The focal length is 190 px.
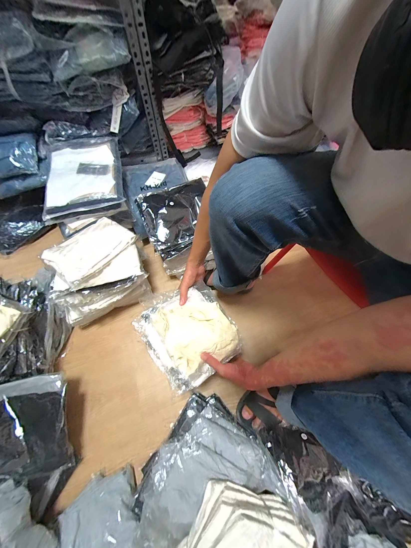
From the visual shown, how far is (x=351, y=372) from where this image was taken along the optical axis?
0.284m

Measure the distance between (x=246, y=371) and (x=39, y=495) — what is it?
587 millimetres

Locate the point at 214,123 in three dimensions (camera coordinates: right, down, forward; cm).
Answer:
(3.9, -63.5, 80.0)

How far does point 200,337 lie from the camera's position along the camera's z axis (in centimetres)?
47.8

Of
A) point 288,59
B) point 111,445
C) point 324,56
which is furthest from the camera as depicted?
point 111,445

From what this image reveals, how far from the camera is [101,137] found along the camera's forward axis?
0.722 m

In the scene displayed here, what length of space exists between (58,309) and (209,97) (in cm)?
91.0

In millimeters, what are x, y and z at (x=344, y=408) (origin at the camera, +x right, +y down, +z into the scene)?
(217, 210, 297)

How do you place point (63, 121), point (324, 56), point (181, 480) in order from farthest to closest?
1. point (63, 121)
2. point (181, 480)
3. point (324, 56)

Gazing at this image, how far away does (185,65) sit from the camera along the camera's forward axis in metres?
0.633

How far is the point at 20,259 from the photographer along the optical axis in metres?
0.785

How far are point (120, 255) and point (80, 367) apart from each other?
38.1 centimetres

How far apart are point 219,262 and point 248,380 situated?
0.287 m

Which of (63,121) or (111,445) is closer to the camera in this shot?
(111,445)

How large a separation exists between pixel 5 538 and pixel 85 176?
89.1 cm

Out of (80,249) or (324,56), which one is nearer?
(324,56)

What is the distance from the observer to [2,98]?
1.900 feet

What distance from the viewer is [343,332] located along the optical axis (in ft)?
0.960

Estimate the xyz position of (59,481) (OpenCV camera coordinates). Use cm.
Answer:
(-37.2, 52.8, 48.3)

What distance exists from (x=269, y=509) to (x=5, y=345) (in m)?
0.721

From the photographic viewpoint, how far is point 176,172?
82.3cm

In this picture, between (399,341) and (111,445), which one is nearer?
(399,341)

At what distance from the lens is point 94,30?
525 mm
